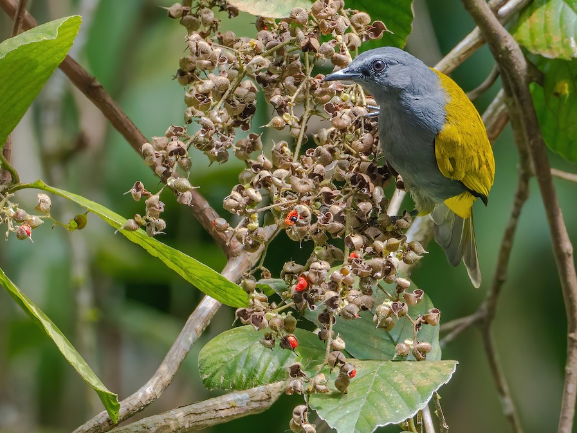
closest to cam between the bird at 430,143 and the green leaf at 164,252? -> green leaf
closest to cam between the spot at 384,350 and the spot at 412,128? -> spot at 384,350
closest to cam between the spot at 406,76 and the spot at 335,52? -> spot at 335,52
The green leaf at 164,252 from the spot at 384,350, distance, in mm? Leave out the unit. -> 130
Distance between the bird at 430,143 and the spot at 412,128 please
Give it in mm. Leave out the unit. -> 16
